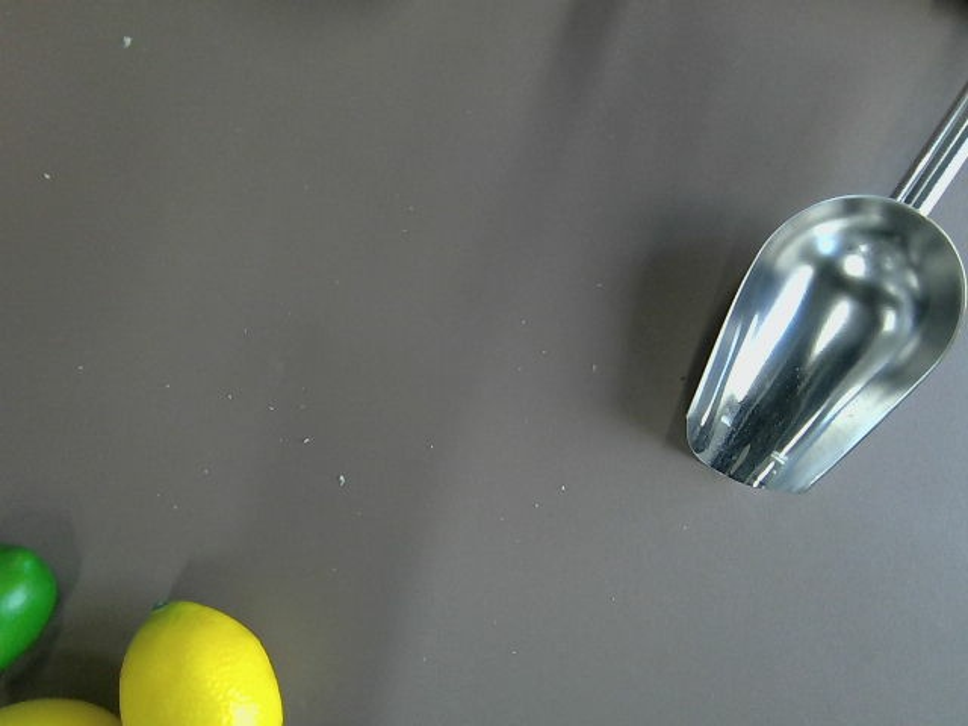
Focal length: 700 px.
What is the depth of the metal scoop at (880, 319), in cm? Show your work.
True size ~ 9.8 cm
Edges: (785, 224), (933, 372)
Apparent size = sqrt((933 - 785)**2 + (372 - 224)**2) = 209 px
Depth = focal length * true size / apparent size = 700 * 9.8 / 209 = 32.8 cm
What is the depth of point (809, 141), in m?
0.365
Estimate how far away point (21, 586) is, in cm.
33.0
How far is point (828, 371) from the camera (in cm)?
34.1
